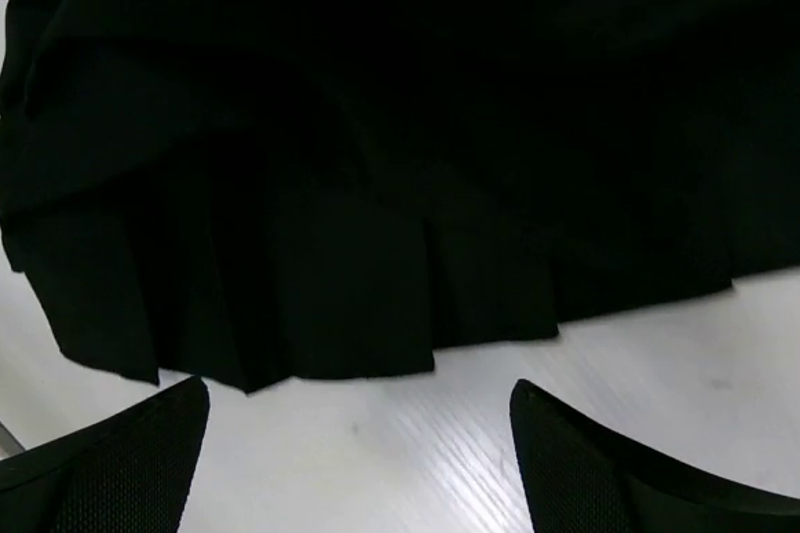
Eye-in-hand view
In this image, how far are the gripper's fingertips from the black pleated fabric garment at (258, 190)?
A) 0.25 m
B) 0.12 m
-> B) 0.12 m
